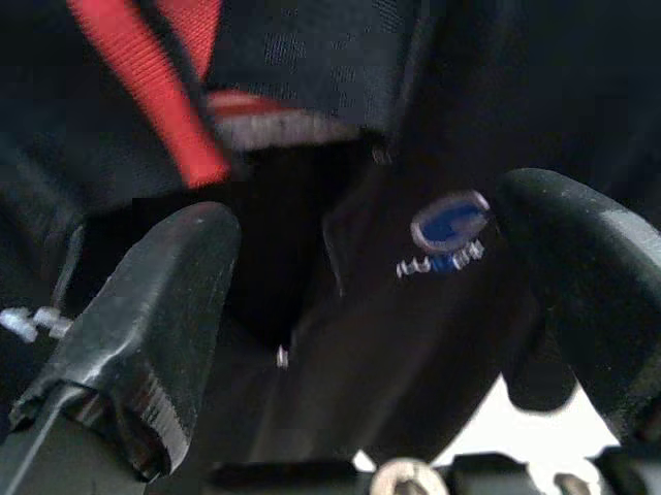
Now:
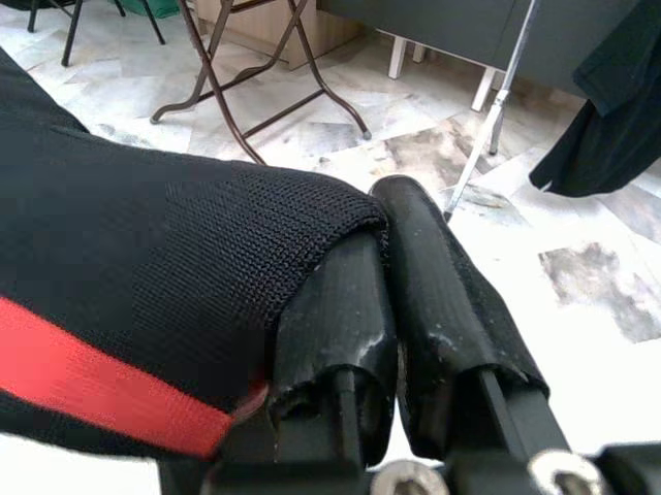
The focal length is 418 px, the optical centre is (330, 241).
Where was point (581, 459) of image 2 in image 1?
on the gripper
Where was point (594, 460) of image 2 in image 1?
on the gripper
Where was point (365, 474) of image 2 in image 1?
on the gripper
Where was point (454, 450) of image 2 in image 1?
on the gripper
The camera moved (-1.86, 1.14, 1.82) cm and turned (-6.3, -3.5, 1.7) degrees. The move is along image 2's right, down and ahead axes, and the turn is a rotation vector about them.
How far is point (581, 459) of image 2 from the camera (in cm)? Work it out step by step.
Match in image 1: it moves with the camera, so can't triangulate
Depth ~ 6.3 cm
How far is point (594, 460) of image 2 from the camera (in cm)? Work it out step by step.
Match in image 1: it moves with the camera, so can't triangulate
Depth ~ 6.4 cm
